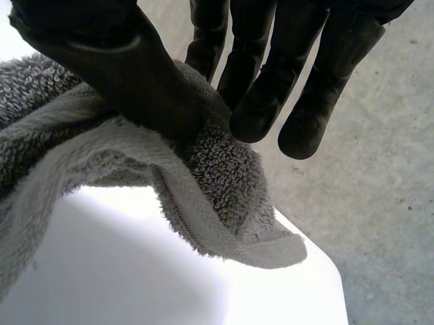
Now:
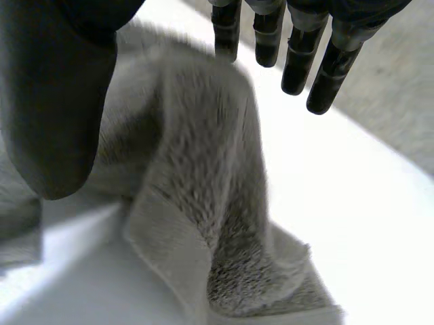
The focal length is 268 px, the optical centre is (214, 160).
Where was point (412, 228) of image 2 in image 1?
[313, 313]
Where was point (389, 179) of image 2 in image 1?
[299, 265]
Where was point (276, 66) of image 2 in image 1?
hidden
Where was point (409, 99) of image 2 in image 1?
[317, 195]
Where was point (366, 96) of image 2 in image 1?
[285, 188]
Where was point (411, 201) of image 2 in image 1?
[315, 286]
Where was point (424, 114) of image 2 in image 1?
[328, 209]
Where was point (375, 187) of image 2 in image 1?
[285, 273]
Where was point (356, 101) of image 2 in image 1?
[277, 191]
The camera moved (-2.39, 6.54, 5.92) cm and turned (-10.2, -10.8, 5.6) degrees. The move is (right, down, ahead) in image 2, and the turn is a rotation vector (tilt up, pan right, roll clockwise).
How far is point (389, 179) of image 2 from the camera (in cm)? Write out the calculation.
Match in image 1: (299, 265)
Lens distortion: small
Corrected for the turn = (299, 265) rotated by (10.2, 10.8, -5.6) degrees = (361, 208)
Disparity in y = 208 - 179 = 29 px
Pixels from centre = 208 - 160 = 48 px
Depth = (focal length * move down - pixels from centre * move ahead) / disparity = (268 * 6.54 - 48 * 5.92) / 29 = (1752.72 - 284.16) / 29 = 1468.56 / 29 = 50.6 cm
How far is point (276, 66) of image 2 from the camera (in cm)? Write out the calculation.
Match in image 1: hidden, so can't triangulate
Depth ~ 59.7 cm
